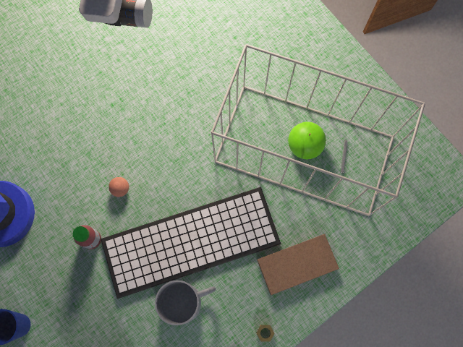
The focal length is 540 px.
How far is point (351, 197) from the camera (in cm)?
118.2
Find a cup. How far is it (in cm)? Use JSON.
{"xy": [11, 324], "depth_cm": 111.3}
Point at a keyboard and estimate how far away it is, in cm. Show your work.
Location: (189, 242)
Opposite edges: (109, 268), (270, 214)
Size in the image = sqrt((270 - 109)^2 + (268 - 214)^2) = 170 px
Real size: about 35.6 cm
Distance from the camera = focal length * real size / size in the image = 540 * 35.6 / 170 = 113.1 cm
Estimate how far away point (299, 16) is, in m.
1.288
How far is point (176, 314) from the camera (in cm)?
111.8
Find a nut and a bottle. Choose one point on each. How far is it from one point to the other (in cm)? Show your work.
Nut: at (270, 335), depth: about 109.6 cm
Bottle: at (87, 237), depth: about 107.6 cm
Offset in the image plane: about 41.6 cm
Depth offset = 109.6 - 107.6 = 2.0 cm
Total distance = sqrt(offset in the image plane^2 + depth offset^2) = sqrt(41.6^2 + 2.0^2) = 41.6 cm
